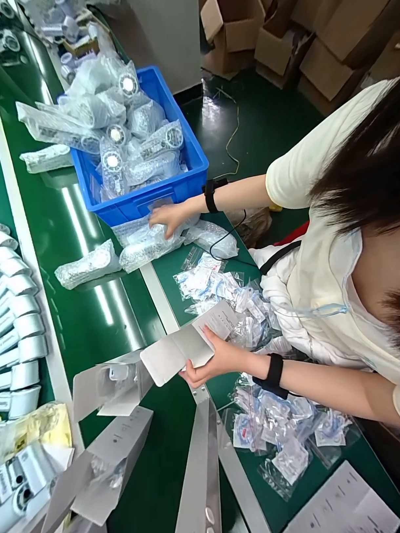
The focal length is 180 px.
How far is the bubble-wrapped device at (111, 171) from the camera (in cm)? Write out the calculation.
Endpoints: (105, 136), (112, 199)
Real span ≈ 19.4 cm
Span in pixels = sqrt((112 - 105)^2 + (199 - 136)^2) = 63 px
Depth = focal length * real span / span in pixels = 180 * 19.4 / 63 = 55.4 cm
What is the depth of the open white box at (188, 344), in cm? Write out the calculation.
Endpoints: (148, 373), (236, 317)
Real span ≈ 22.1 cm
Span in pixels = sqrt((236 - 148)^2 + (373 - 317)^2) = 104 px
Depth = focal length * real span / span in pixels = 180 * 22.1 / 104 = 38.3 cm
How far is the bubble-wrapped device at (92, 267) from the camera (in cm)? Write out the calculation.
Endpoints: (59, 282), (115, 254)
Real span ≈ 19.5 cm
Span in pixels = sqrt((115 - 59)^2 + (282 - 254)^2) = 63 px
Depth = focal length * real span / span in pixels = 180 * 19.5 / 63 = 55.7 cm
